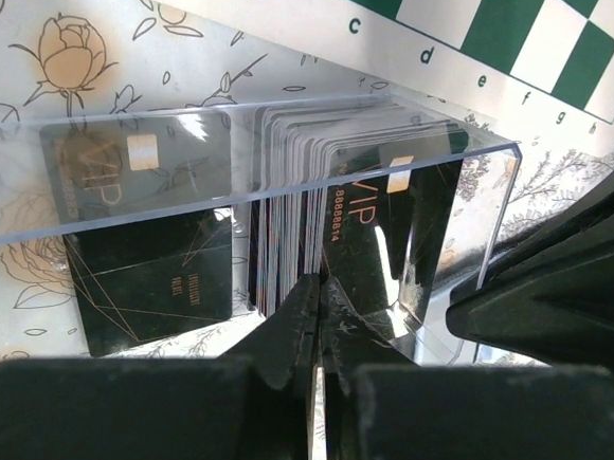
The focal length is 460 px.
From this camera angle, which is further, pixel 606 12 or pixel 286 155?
pixel 606 12

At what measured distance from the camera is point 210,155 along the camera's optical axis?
0.141 meters

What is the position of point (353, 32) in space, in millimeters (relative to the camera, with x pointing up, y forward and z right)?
(68, 155, 16)

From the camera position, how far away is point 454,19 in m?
0.173

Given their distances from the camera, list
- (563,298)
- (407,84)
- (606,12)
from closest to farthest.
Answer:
(563,298) → (407,84) → (606,12)

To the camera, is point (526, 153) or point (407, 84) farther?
point (526, 153)

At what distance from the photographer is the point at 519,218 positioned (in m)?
0.269

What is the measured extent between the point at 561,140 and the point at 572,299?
14.5cm

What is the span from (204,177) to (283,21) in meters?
0.056

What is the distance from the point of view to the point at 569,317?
0.141 meters

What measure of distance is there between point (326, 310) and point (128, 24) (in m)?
0.094

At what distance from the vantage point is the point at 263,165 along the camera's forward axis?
0.467 ft

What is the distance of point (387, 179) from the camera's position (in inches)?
5.47

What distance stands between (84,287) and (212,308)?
48mm

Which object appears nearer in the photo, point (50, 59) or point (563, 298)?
point (50, 59)

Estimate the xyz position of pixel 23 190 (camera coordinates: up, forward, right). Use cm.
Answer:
(1.1, 12.5, -7.7)

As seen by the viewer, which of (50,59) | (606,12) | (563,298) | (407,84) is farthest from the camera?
(606,12)

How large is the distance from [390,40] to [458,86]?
0.044 metres

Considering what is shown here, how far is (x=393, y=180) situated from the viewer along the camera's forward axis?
0.140 m

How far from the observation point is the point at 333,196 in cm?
13.3

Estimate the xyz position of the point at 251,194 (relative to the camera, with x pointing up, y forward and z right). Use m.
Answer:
(0.010, 0.133, -0.016)

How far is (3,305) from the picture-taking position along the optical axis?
146 mm

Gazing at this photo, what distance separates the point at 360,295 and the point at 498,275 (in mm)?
49
